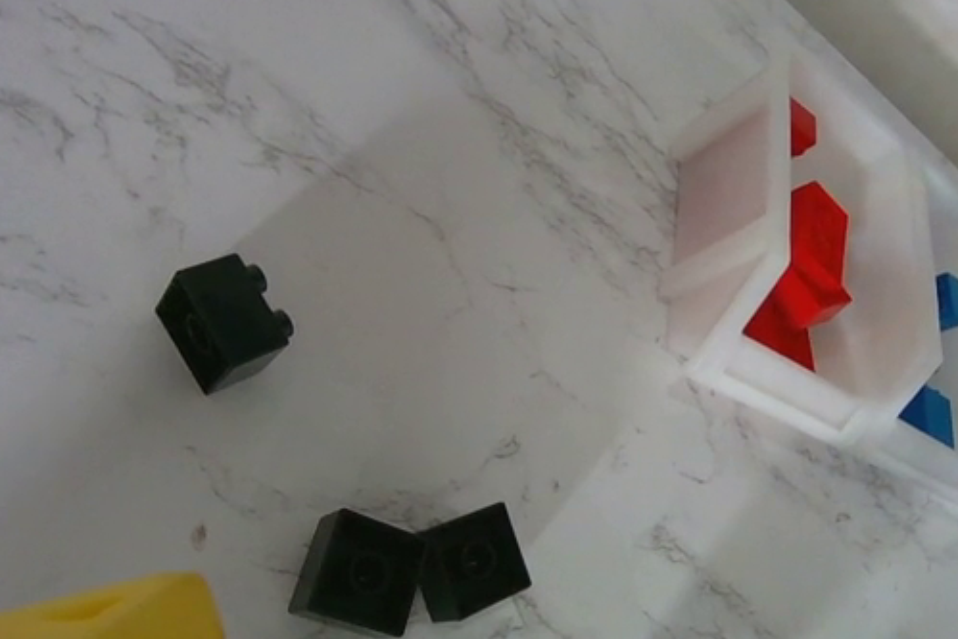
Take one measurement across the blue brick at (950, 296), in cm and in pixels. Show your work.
True size ≈ 3.7 cm
Endpoints: (947, 272), (955, 327)
Apparent size = √((955 − 947)² + (327 − 272)²) = 56 px
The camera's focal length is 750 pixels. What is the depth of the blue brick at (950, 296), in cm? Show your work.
Distance = focal length × true size / apparent size = 750 × 3.7 / 56 = 49.6 cm
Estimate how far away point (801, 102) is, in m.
0.398
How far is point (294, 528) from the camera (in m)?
0.242
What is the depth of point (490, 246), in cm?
32.5
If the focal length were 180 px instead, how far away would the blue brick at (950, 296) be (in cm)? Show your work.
Distance = focal length × true size / apparent size = 180 × 3.7 / 56 = 11.9 cm
